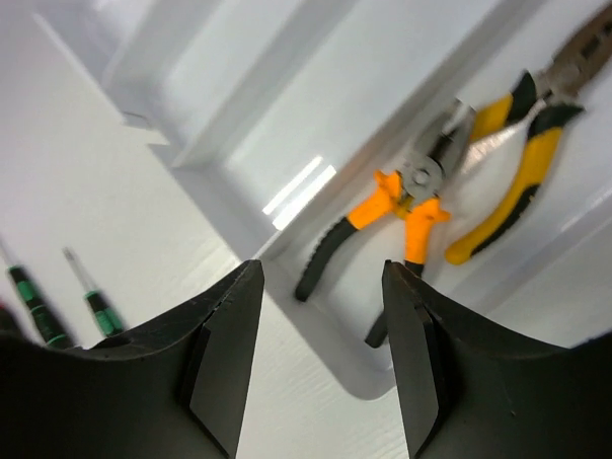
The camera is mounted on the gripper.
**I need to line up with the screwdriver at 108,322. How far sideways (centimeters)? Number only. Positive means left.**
+16.7

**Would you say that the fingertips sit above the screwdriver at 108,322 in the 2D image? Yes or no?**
Yes.

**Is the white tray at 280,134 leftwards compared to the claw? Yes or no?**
Yes.

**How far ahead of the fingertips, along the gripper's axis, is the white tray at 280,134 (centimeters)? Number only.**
12.4

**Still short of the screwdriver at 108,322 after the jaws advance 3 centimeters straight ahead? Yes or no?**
Yes.

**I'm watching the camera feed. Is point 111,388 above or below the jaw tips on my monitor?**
Below.

